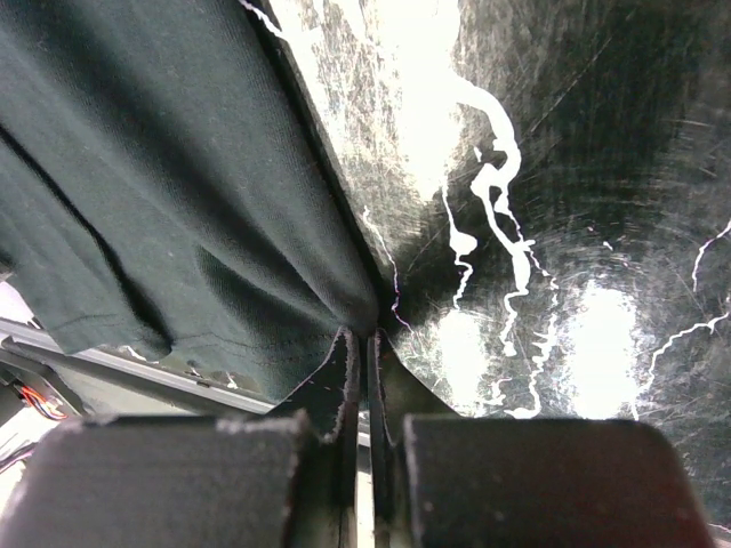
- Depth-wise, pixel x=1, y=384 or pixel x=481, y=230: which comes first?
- Pixel x=481, y=230.
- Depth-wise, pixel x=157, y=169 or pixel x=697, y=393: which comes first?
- Pixel x=697, y=393.
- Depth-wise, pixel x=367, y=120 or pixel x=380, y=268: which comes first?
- Pixel x=367, y=120.
